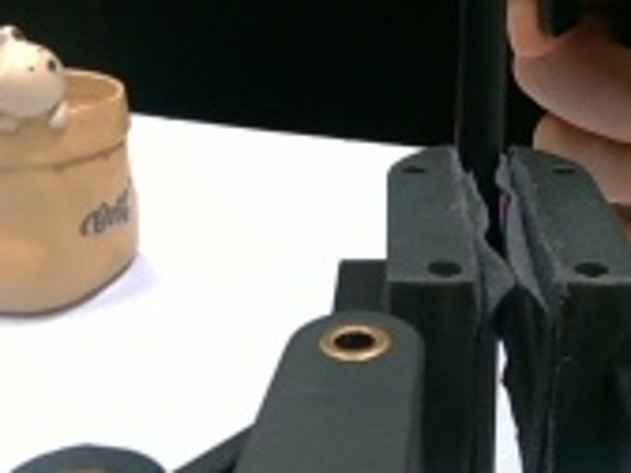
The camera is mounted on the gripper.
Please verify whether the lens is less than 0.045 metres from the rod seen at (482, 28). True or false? False
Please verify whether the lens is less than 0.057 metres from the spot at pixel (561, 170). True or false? False
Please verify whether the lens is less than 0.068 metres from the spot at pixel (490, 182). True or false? False
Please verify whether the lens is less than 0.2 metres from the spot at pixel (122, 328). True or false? False
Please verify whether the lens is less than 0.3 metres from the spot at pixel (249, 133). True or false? False
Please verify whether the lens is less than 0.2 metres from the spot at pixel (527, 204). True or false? True
